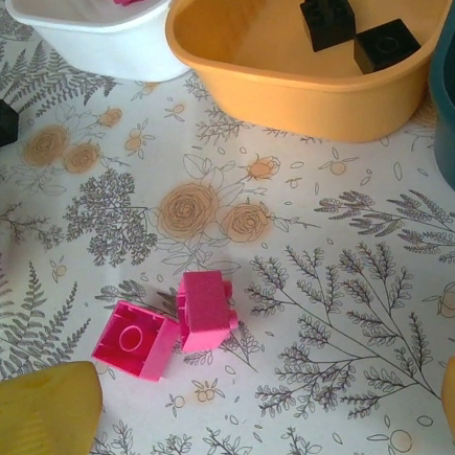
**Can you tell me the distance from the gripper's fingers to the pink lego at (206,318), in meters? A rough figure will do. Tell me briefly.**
From the end effector fingertips to the pink lego at (206,318) it is 0.10 meters.

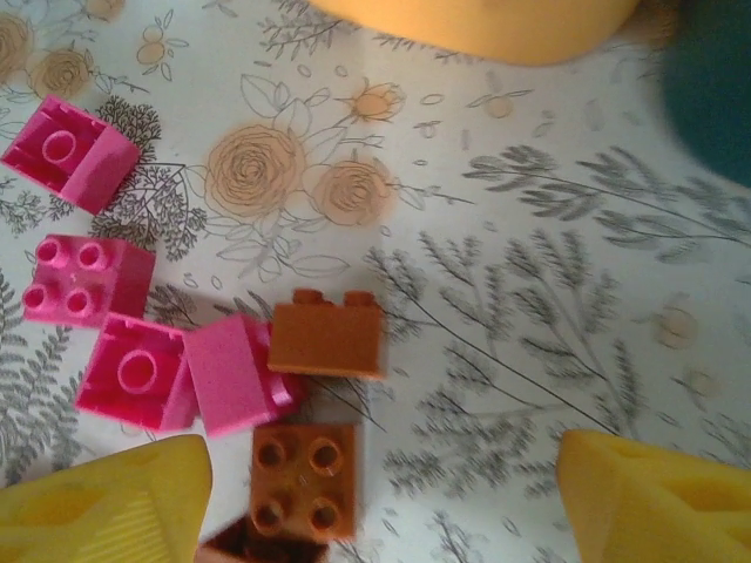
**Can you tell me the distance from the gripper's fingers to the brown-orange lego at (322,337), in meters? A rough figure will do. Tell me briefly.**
From the end effector fingertips to the brown-orange lego at (322,337) it is 0.04 meters.

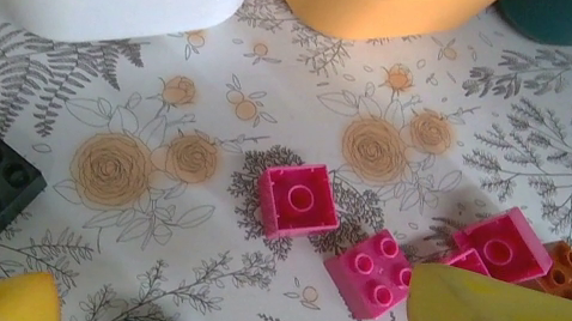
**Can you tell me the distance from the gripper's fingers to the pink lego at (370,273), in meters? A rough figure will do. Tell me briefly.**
From the end effector fingertips to the pink lego at (370,273) it is 0.15 meters.

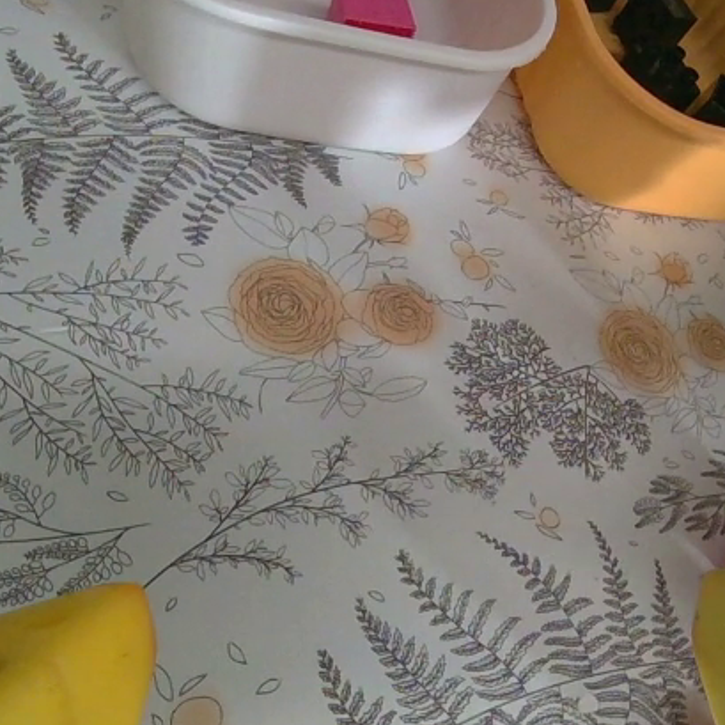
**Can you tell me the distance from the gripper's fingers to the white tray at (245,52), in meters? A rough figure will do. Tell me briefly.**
From the end effector fingertips to the white tray at (245,52) it is 0.19 meters.

